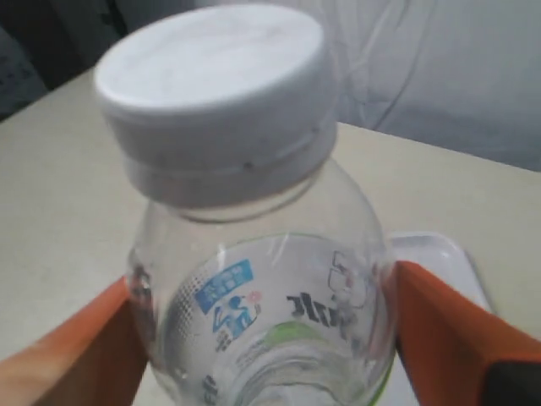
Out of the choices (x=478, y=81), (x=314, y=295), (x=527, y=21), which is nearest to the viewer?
(x=314, y=295)

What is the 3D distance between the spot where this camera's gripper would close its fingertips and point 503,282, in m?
0.367

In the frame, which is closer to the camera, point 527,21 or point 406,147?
point 527,21

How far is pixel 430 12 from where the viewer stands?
50.6 centimetres

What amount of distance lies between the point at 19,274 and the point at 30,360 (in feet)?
1.741

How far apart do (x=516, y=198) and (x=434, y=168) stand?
9.6cm

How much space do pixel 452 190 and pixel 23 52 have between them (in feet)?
4.527

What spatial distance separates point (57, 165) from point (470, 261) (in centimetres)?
61.0

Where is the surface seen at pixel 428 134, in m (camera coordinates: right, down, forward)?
(0.237, -0.076, 0.622)

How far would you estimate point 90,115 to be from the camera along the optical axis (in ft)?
2.560

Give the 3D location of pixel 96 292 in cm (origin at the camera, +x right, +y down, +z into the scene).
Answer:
(-19.5, 12.1, 47.4)

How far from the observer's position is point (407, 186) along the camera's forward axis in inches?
20.34

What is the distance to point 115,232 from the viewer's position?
0.542 metres

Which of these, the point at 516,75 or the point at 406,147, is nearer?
the point at 516,75

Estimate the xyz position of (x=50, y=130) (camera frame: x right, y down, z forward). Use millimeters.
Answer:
(-397, -99, 763)

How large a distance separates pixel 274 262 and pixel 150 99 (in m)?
0.042

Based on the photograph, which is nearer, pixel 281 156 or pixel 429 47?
pixel 281 156

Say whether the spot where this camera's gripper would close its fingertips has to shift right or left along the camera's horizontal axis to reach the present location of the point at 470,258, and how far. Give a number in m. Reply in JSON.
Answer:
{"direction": "right", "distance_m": 0.204}

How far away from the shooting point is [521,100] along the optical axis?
515 millimetres

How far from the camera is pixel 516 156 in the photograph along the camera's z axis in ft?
1.864

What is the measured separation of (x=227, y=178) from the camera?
69mm

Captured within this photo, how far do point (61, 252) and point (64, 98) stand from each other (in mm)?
437

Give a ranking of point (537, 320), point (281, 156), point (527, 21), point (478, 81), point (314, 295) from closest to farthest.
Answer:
point (281, 156) → point (314, 295) → point (537, 320) → point (527, 21) → point (478, 81)

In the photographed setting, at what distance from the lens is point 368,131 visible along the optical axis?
61.1 centimetres

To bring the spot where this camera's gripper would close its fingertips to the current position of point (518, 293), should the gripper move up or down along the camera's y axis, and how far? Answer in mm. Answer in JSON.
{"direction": "down", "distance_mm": 67}

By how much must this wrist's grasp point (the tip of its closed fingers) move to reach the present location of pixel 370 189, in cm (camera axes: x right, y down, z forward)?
(12.6, -2.9, 40.4)

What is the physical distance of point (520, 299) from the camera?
1.275 ft
